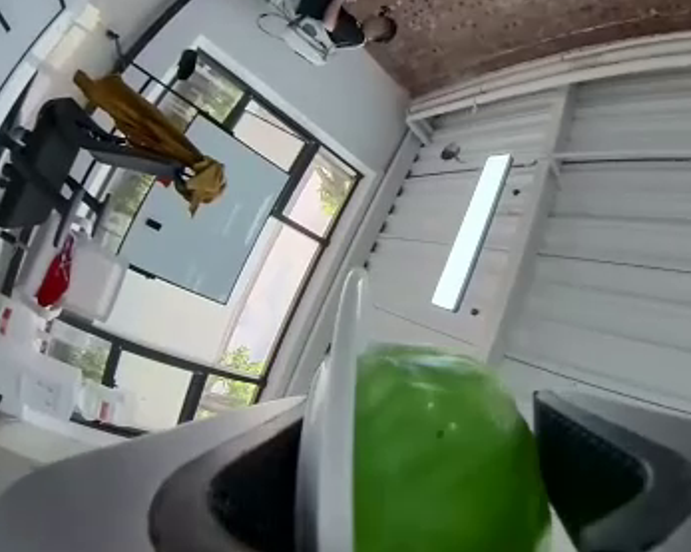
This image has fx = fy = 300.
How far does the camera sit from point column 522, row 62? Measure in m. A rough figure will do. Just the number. 2.0
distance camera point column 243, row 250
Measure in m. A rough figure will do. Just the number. 2.4
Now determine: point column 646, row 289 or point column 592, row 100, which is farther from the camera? point column 592, row 100
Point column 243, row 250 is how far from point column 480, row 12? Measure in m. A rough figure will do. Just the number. 2.7
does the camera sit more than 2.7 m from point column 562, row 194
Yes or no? no
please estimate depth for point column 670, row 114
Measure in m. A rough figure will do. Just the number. 1.1
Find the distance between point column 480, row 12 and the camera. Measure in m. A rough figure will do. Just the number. 1.8
